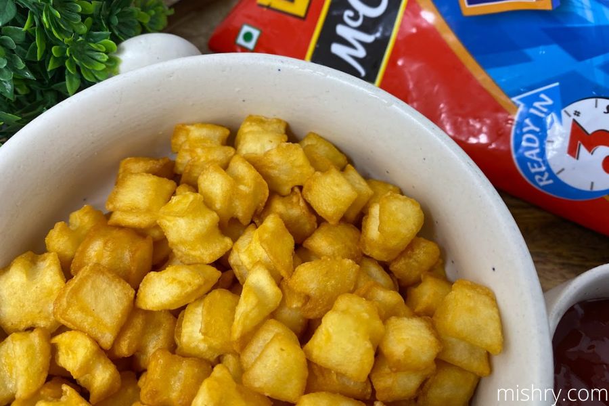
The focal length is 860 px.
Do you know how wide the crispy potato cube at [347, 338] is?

2.0 centimeters

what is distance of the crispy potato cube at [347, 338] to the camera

27.5 centimeters

